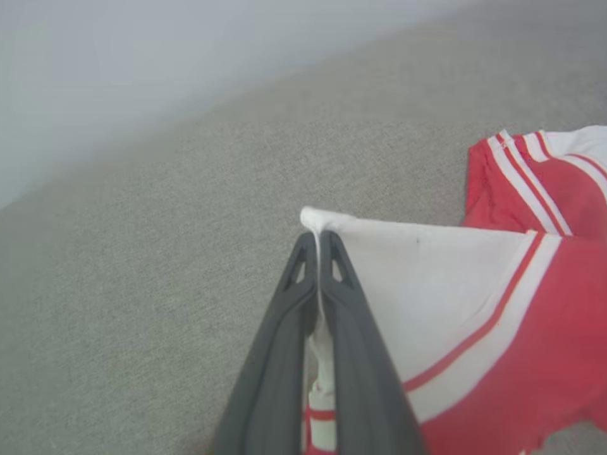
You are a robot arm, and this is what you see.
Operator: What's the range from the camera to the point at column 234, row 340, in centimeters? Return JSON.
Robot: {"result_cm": 22.9}
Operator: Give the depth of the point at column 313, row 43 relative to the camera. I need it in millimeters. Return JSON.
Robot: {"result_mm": 489}
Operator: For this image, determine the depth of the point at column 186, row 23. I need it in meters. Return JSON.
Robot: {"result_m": 0.412}
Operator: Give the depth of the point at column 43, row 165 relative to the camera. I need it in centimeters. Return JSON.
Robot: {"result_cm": 50.9}
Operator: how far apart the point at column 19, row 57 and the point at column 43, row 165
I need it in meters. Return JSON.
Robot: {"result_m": 0.179}
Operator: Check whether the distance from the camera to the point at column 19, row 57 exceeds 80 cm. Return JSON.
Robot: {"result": false}
